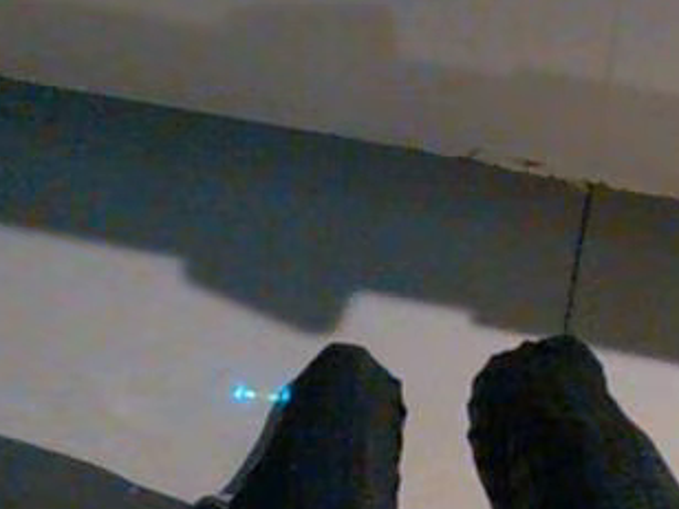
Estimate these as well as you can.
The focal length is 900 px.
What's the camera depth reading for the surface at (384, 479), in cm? Maybe 7.8 centimetres.
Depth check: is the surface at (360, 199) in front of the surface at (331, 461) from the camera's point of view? No
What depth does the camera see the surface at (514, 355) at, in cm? Estimated at 9.4 centimetres.
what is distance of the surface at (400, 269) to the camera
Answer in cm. Around 60.3 centimetres.
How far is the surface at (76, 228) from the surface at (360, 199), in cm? Somewhere around 19.5 centimetres.
